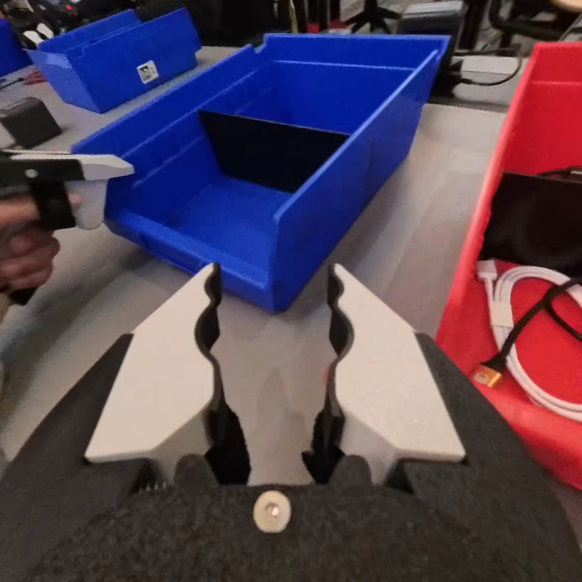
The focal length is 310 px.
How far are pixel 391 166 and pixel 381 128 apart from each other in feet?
0.31

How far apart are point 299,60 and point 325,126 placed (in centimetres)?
7.8

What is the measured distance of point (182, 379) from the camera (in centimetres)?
7.6

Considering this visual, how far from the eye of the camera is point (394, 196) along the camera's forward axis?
0.33 m

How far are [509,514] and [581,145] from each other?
0.35 metres

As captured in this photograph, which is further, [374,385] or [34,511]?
[374,385]

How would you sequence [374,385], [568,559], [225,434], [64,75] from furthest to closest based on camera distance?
[64,75] → [225,434] → [374,385] → [568,559]

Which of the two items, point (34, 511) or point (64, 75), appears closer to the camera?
point (34, 511)

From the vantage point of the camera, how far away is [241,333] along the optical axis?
242 mm

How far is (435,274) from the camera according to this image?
0.26 metres

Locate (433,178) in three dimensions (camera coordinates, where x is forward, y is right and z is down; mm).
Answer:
(335, 149, -117)

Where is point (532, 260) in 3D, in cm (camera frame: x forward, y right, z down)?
(24.2, 18.2, -2.2)

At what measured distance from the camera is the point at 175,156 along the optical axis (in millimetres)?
323

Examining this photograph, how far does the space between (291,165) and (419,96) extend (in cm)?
13.1

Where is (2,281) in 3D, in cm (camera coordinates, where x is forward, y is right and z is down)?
(23.7, -22.9, -0.7)

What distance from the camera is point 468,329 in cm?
22.2

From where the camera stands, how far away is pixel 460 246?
0.27m

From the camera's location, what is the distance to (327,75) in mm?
367

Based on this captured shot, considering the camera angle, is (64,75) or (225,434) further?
(64,75)

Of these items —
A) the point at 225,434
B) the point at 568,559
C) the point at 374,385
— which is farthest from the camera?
the point at 225,434

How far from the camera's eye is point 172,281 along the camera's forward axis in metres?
0.29

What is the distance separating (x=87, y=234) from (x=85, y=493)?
0.37 metres

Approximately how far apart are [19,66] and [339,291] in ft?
4.61
